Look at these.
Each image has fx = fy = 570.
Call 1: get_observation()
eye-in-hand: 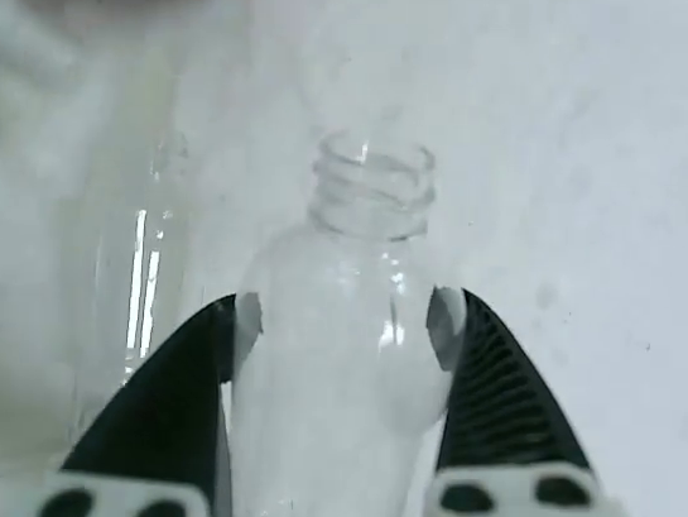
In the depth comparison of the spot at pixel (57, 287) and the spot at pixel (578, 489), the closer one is the spot at pixel (578, 489).
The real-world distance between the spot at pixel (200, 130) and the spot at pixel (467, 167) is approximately 101 millimeters.
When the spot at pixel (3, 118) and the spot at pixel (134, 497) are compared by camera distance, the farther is the spot at pixel (3, 118).
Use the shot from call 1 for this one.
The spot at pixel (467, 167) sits 215 millimeters from the camera.
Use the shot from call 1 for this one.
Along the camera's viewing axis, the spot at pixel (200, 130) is 210 millimeters out.
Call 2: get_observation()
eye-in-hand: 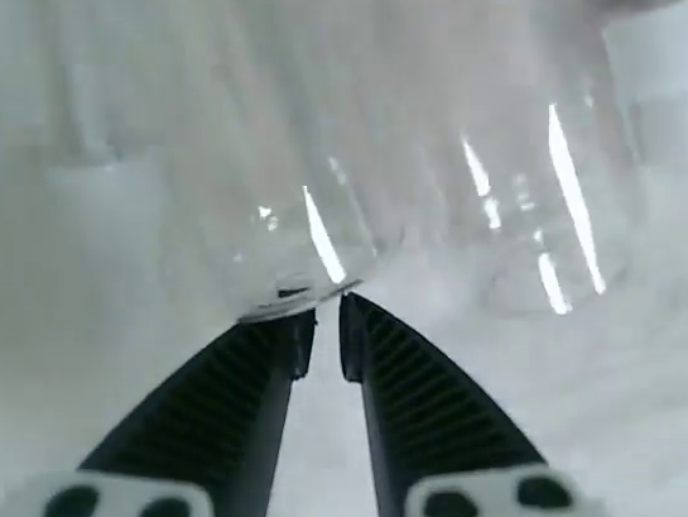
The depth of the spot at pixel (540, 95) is 134 millimeters.
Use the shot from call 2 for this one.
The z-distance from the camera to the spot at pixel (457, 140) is 138 millimeters.
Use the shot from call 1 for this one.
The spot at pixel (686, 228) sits 225 millimeters from the camera.
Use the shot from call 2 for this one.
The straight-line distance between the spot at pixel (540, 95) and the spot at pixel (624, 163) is 27 millimeters.
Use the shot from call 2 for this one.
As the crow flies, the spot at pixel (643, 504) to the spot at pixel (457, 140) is 129 millimeters.
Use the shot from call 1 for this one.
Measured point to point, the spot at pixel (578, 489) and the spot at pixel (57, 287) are 211 millimeters apart.
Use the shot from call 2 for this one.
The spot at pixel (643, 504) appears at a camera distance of 176 millimeters.
